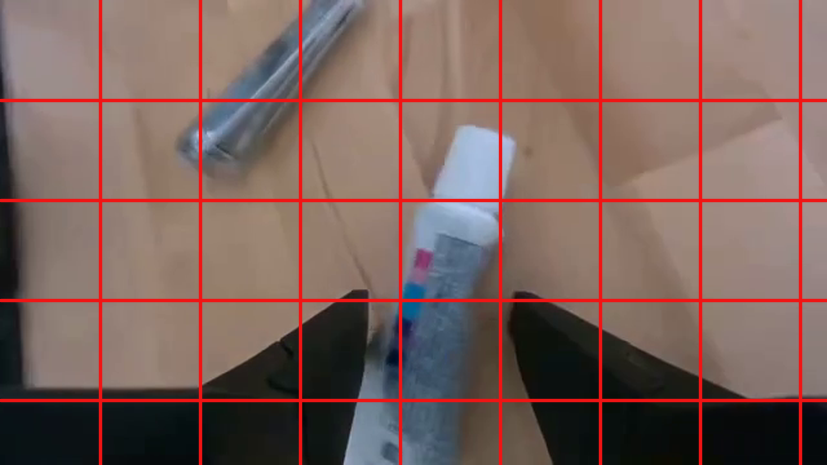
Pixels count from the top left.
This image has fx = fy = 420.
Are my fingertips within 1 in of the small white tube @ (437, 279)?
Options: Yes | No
Yes
